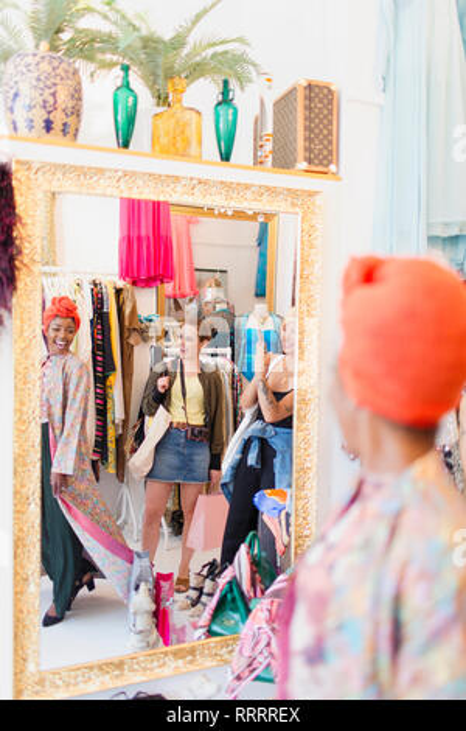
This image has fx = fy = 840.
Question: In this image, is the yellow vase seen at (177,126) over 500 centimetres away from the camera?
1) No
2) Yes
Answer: 1

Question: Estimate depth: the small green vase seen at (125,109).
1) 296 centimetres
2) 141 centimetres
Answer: 1

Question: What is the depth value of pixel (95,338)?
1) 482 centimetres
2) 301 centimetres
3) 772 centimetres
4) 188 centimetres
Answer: 2

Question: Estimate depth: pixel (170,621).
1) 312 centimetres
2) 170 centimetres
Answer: 1

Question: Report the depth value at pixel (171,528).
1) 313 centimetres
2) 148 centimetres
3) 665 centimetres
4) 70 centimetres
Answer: 1

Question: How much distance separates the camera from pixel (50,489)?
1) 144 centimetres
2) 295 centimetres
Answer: 2

